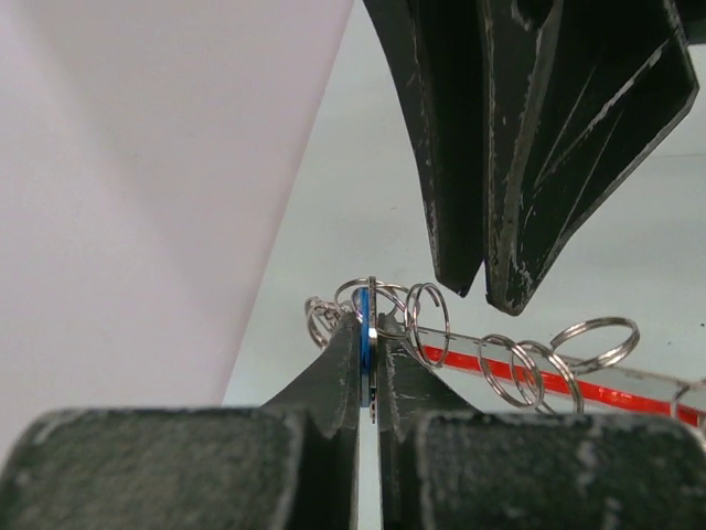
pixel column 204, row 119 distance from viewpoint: 0.661 m.
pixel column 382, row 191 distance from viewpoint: 0.601 m.
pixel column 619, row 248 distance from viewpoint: 0.372 m.
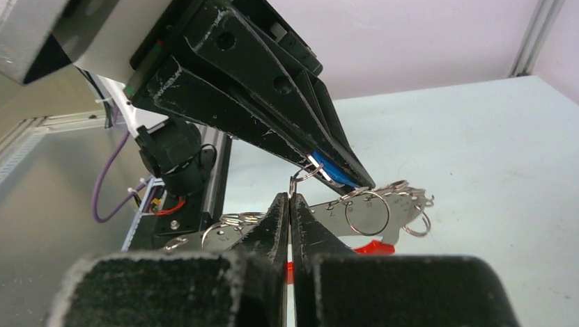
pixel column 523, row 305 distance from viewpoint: 0.339 m.
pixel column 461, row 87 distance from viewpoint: 0.674 m.
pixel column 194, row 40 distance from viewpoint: 0.115 m.
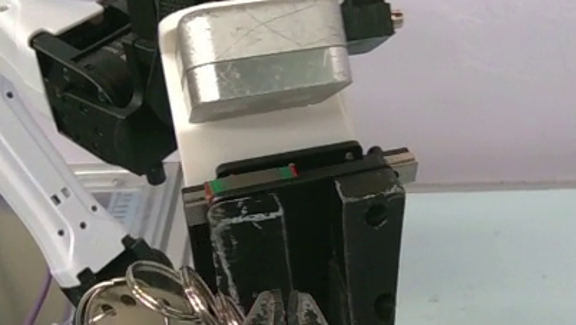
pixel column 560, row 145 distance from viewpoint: 0.807 m.
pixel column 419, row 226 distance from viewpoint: 0.727 m.
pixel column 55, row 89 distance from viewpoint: 0.317 m.
